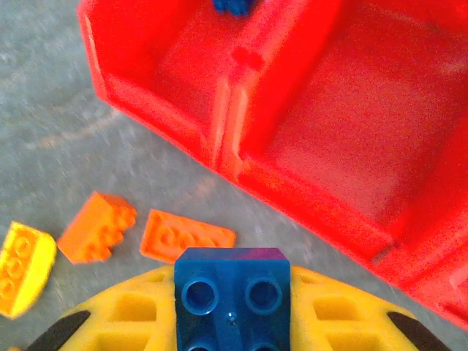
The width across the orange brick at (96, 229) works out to 0.04m.
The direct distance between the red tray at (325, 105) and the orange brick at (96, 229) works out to 0.18m.
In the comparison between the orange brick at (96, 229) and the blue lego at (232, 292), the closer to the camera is the blue lego.
